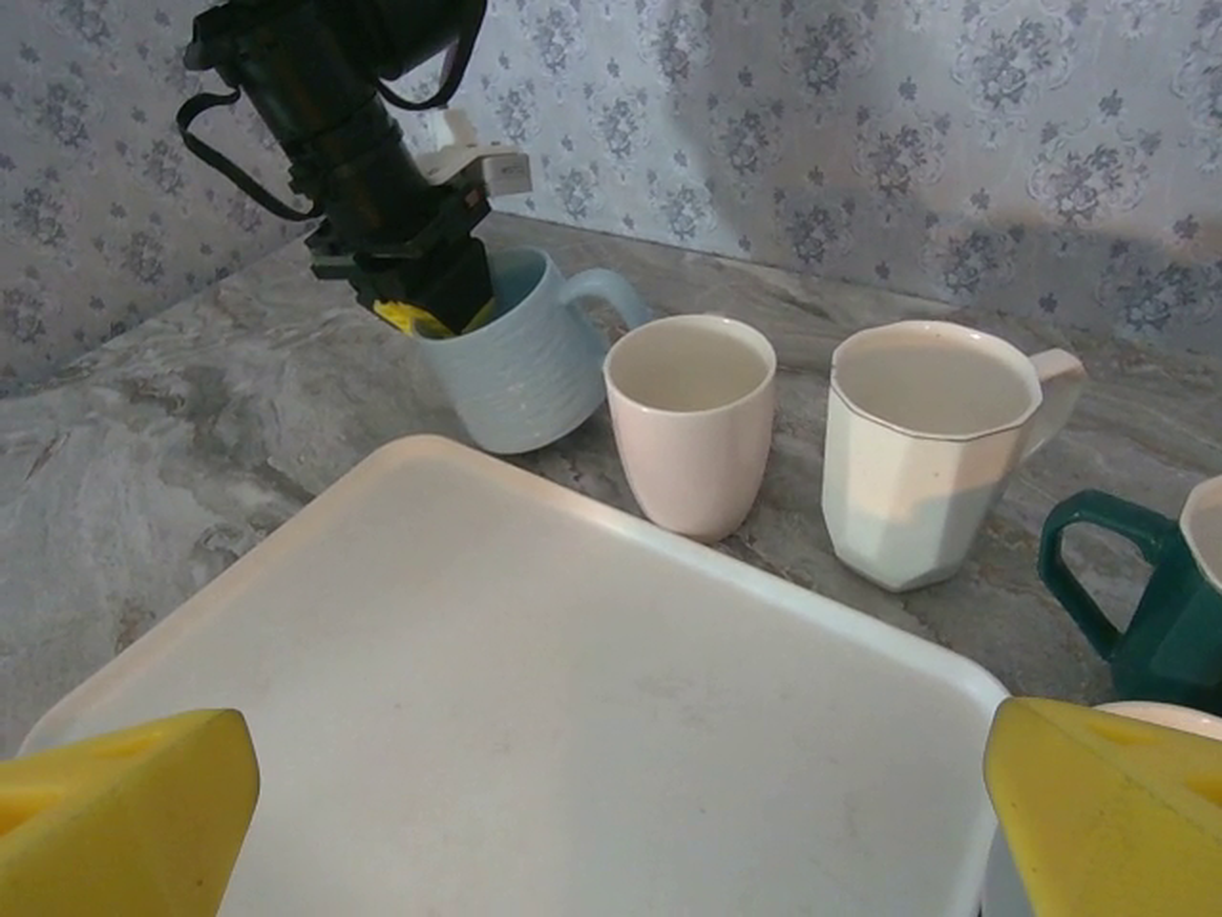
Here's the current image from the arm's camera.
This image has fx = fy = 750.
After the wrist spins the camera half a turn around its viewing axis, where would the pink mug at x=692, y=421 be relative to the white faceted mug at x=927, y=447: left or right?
Right.
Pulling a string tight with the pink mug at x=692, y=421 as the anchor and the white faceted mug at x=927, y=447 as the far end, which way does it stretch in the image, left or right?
Right.
